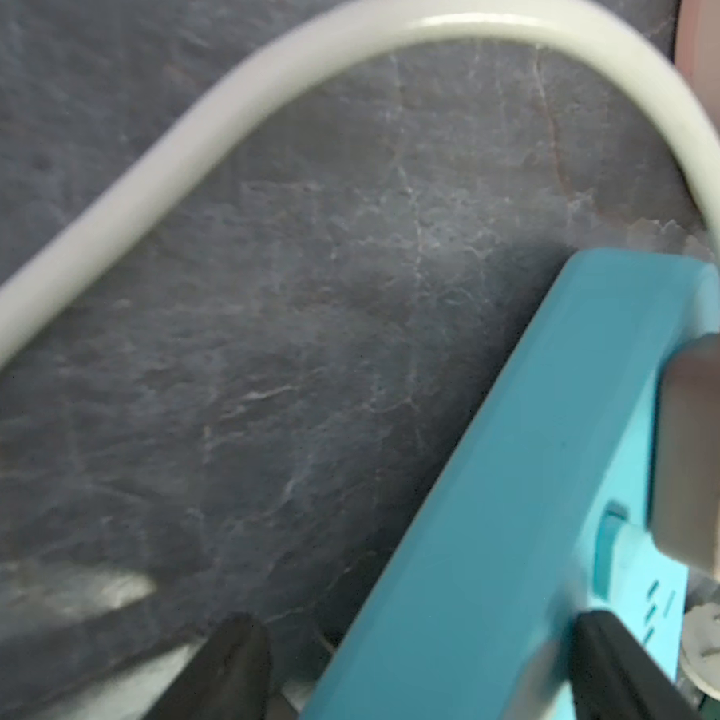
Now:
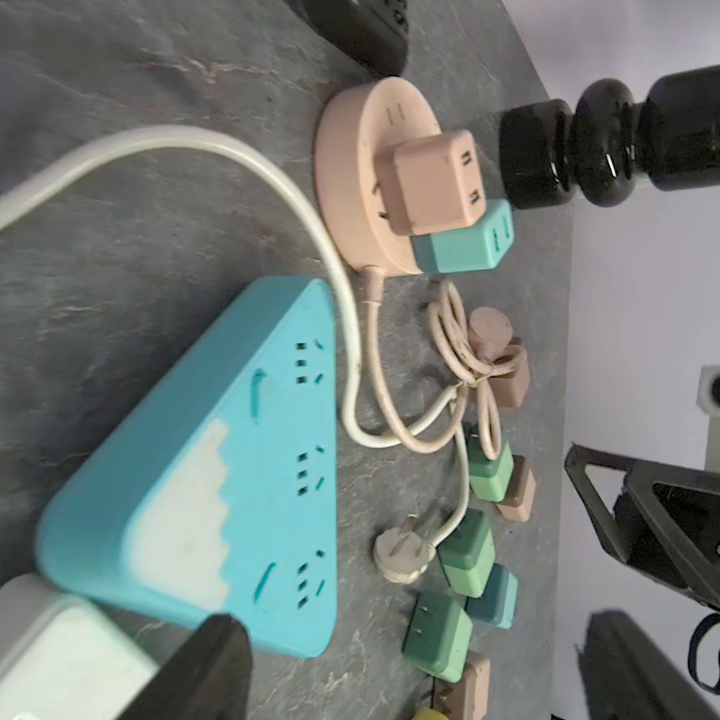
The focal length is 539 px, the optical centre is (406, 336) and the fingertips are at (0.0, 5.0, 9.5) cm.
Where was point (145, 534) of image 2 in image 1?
out of view
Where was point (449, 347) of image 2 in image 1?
out of view
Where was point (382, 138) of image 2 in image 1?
out of view
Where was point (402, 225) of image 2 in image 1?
out of view
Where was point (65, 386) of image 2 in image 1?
[248, 525]
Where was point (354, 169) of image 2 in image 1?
out of view
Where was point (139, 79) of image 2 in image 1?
out of view
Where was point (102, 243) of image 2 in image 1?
[304, 267]
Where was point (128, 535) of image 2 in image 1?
out of view
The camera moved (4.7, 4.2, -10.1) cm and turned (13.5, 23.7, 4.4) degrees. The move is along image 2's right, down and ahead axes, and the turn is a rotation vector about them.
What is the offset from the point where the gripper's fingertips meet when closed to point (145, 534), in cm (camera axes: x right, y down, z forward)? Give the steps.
In image 1: out of view, so can't triangulate
Estimated depth ≈ 14.1 cm
Right of the camera ≈ -6.9 cm
Down from the camera ≈ 4.9 cm
Offset = (right, down, depth) - fingertips = (-6.9, 4.9, 14.1) - (0.0, 5.0, 9.5) = (-6.9, -0.1, 4.6) cm
Between the fingers? no
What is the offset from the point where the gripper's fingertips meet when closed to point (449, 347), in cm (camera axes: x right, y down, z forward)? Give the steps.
In image 1: out of view, so can't triangulate
Estimated depth ≈ 35.7 cm
Right of the camera = (x - centre x) × depth / focal length = (449 - 406) × 35.7 / 539 = 2.8 cm
Down from the camera = (y - centre y) × depth / focal length = (347 - 336) × 35.7 / 539 = 0.7 cm
Offset = (right, down, depth) - fingertips = (2.8, 0.7, 35.7) - (0.0, 5.0, 9.5) = (2.8, -4.3, 26.2) cm
Between the fingers? no
